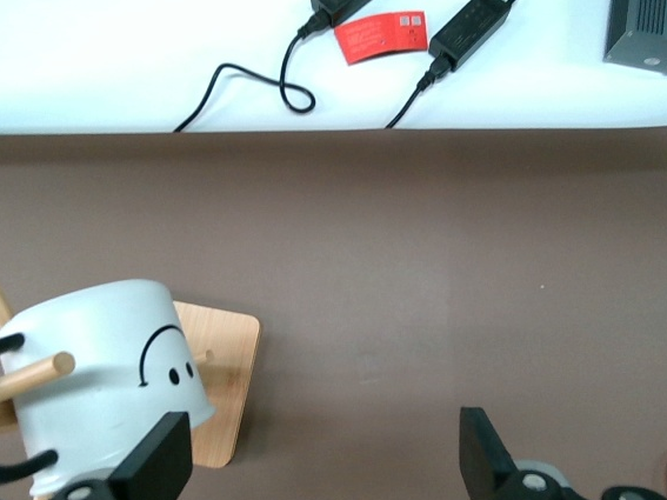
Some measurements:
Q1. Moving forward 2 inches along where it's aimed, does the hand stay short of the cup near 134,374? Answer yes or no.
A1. yes

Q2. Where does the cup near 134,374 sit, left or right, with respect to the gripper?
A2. It's left for the cup near 134,374.

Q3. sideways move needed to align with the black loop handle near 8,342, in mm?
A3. Maybe 156 millimeters left.

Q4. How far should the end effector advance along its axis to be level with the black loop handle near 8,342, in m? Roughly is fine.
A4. 0.05 meters along the approach axis.

